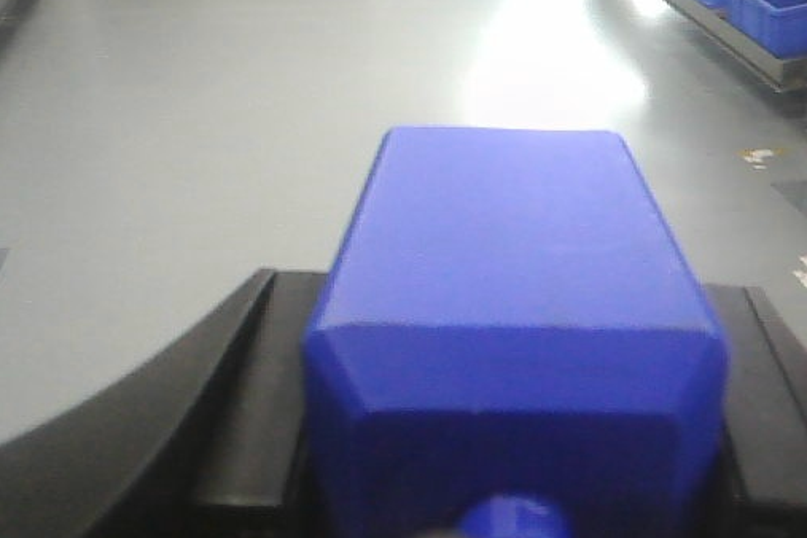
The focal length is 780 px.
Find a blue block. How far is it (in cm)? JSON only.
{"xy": [514, 338], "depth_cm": 7.7}
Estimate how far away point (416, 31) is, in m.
2.982
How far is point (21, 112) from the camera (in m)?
2.300
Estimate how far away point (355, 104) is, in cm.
242.4
